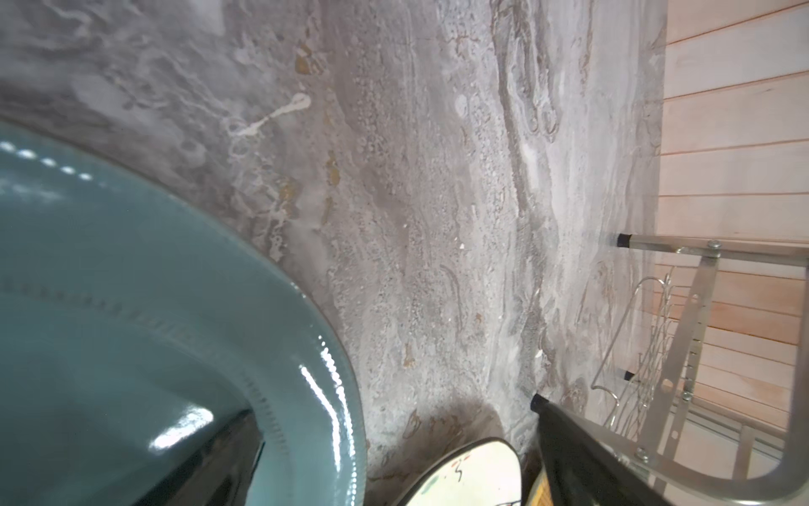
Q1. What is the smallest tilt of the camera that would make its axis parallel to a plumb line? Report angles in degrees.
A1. ~41 deg

